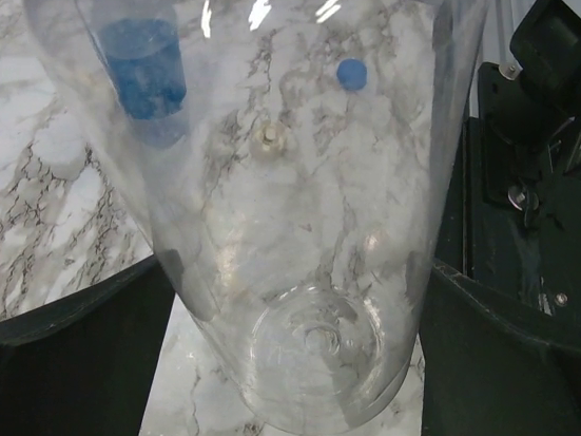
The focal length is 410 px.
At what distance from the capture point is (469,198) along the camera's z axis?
387mm

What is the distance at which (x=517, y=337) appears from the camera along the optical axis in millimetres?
72

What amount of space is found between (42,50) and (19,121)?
92mm

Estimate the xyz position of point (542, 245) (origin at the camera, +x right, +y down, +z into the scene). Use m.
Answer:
(0.228, 0.025, 0.362)

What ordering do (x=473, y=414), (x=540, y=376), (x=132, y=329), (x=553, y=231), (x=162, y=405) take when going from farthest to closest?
(x=553, y=231) > (x=162, y=405) > (x=132, y=329) > (x=473, y=414) > (x=540, y=376)

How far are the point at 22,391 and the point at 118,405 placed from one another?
3.9 centimetres

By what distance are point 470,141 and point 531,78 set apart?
9.1 cm

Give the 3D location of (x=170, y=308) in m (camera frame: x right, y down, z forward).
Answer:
(-0.042, 0.032, 0.146)

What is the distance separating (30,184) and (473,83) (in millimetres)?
461

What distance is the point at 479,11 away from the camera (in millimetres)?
524

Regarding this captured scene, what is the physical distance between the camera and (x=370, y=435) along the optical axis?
27.7 cm

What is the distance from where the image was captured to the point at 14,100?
37.8 cm

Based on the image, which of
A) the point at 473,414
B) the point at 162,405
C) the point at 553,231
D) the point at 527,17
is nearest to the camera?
the point at 473,414

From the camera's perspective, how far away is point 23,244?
31.4cm

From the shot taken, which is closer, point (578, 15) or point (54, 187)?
point (578, 15)

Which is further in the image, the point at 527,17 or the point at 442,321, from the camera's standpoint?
the point at 527,17

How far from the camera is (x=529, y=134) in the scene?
1.281 ft

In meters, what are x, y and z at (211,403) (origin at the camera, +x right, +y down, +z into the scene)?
(-0.052, 0.122, 0.276)

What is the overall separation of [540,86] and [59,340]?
1.254 ft

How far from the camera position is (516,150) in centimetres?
40.6

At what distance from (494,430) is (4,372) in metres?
0.09

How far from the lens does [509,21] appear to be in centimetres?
53.0

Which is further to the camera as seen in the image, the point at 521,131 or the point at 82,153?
the point at 521,131
